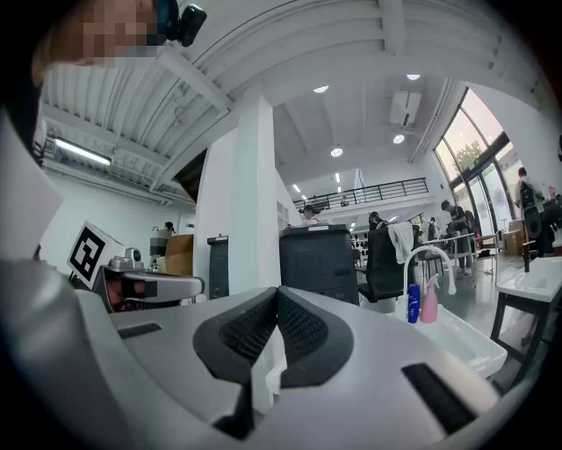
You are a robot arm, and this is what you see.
Depth reading at pixel (x=189, y=208)?
Options: 351 centimetres | 630 centimetres | 1133 centimetres
351 centimetres

Depth reading at pixel (x=246, y=178)?
Options: 114 centimetres | 76 centimetres | 172 centimetres
76 centimetres

Depth reading at pixel (x=362, y=156)?
Options: 285 centimetres | 510 centimetres
510 centimetres

Depth reading at pixel (x=244, y=203)?
Options: 73 centimetres | 141 centimetres
73 centimetres

Depth reading at pixel (x=219, y=239)?
Options: 27 centimetres | 43 centimetres | 108 centimetres | 68 centimetres
108 centimetres

